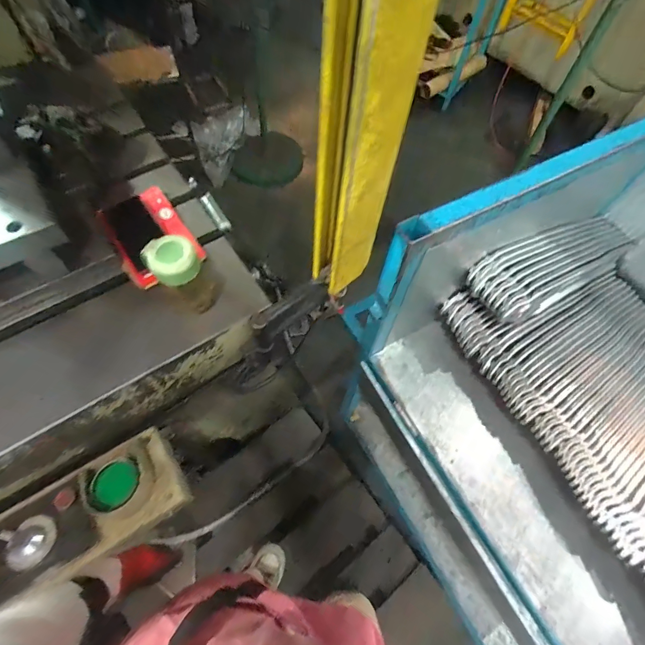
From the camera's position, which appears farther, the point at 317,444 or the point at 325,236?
the point at 317,444

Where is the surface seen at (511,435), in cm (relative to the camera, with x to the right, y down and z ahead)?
(41.0, 24.6, 81.0)

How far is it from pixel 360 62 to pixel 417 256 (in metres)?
0.330

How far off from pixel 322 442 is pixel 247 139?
164.1 cm

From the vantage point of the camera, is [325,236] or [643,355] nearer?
[325,236]

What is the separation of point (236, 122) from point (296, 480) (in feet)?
6.046

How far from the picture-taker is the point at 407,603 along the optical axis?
47.45 inches

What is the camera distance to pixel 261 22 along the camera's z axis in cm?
171.5

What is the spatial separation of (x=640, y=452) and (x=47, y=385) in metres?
1.093

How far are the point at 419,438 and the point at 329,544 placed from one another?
735mm

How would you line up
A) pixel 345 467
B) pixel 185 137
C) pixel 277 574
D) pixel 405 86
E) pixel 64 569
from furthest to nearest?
pixel 185 137, pixel 345 467, pixel 277 574, pixel 64 569, pixel 405 86

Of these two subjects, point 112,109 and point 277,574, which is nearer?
point 112,109

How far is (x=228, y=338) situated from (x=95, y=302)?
0.233 meters

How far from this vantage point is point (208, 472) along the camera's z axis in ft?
4.232

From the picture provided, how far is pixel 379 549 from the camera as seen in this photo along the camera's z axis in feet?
4.125

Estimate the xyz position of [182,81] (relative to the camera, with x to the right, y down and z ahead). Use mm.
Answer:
(-813, -1405, 2178)

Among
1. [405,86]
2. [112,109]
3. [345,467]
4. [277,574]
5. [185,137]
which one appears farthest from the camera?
[185,137]

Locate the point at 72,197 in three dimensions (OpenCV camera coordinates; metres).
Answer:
(-0.392, -0.196, 0.586)

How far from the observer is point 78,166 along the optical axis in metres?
0.593

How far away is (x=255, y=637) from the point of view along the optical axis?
39.5cm

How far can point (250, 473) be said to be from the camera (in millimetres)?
1327

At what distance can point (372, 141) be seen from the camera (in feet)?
1.106

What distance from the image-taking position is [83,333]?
0.656 meters
